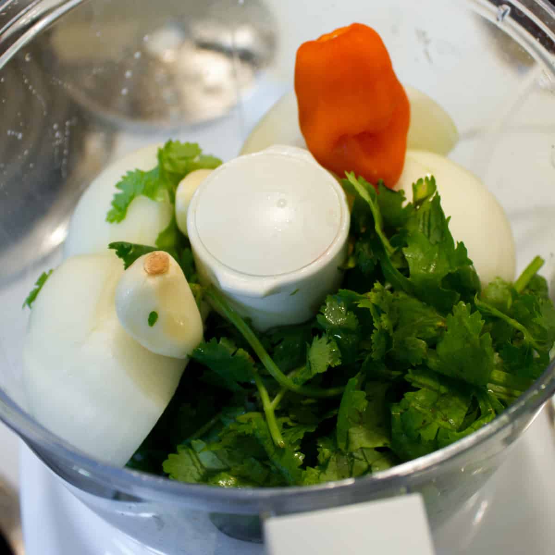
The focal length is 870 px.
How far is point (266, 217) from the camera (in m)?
0.243
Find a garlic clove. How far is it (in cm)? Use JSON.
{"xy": [159, 306], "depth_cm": 22.4}
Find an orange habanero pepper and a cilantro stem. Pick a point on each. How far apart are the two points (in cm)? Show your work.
Orange habanero pepper: pixel (352, 104), depth ~ 25.6 cm
Cilantro stem: pixel (262, 352), depth ~ 23.9 cm
Difference in the image plane ~ 7.6 cm
Depth difference = 25.6 - 23.9 = 1.7 cm
Total distance = sqrt(difference in the image plane**2 + depth difference**2) = sqrt(7.6**2 + 1.7**2) = 7.8 cm
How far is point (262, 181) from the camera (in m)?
0.251
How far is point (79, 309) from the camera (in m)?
0.241
